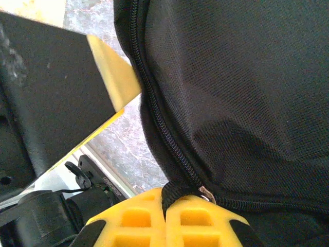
| camera depth of the point at (211, 52) (inches) | 4.4 |
| the point at (37, 234) distance from lens (inches) | 9.2 |
| lens-to-point at (182, 47) distance (inches) | 4.5 |
| the point at (5, 98) depth value (inches) | 2.8 |
| camera depth of the point at (220, 13) (inches) | 4.3 |
| 3D dist the point at (211, 52) to the point at (37, 234) (inches) | 10.8 |
| camera depth of the point at (238, 99) (inches) | 4.4 |
